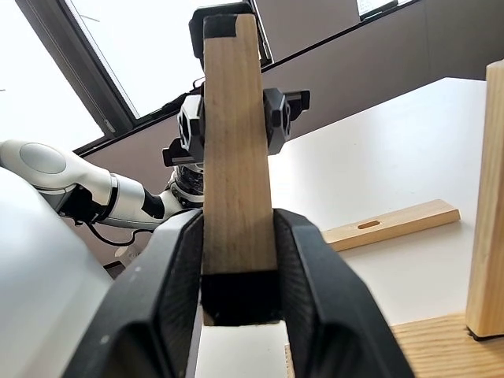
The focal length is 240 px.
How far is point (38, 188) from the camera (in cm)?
30.2
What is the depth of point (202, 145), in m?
0.122
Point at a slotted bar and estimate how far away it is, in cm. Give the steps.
Position in the image: (389, 221)
Edges: (388, 212), (394, 237)
Apparent span = sqrt((394 - 388)**2 + (237 - 212)**2) = 26 px
True span ~ 3.9 cm
Depth = focal length * true span / apparent span = 240 * 3.9 / 26 = 36.0 cm
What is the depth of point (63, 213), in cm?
34.3
